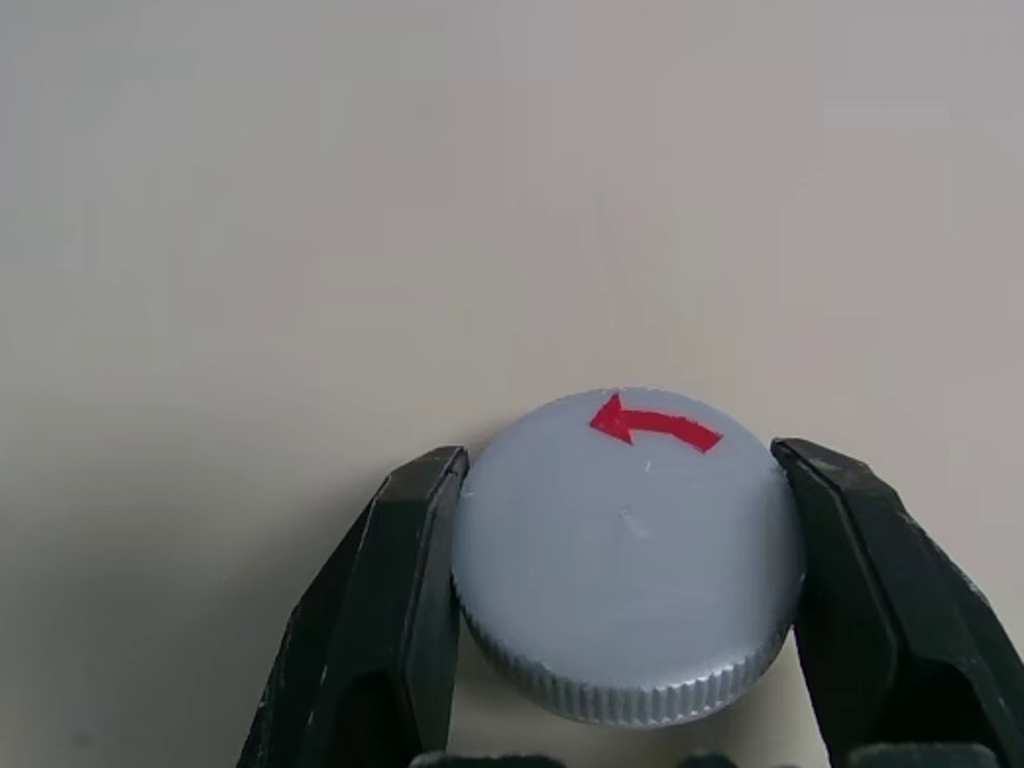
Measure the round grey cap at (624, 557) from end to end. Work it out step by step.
Actual size ≈ 4.6 cm
Edge pixels: (455, 557), (800, 557)
Apparent size = 800 − 455 = 345 px
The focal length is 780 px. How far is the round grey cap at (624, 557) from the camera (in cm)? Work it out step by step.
Depth = focal length × actual size ÷ apparent size = 780 × 4.6 ÷ 345 = 10.4 cm
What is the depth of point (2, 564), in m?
0.127
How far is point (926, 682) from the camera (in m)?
0.075
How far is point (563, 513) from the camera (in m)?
0.104
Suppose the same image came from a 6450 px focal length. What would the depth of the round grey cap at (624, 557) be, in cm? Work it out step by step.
Depth = focal length × actual size ÷ apparent size = 6450 × 4.6 ÷ 345 = 86.0 cm
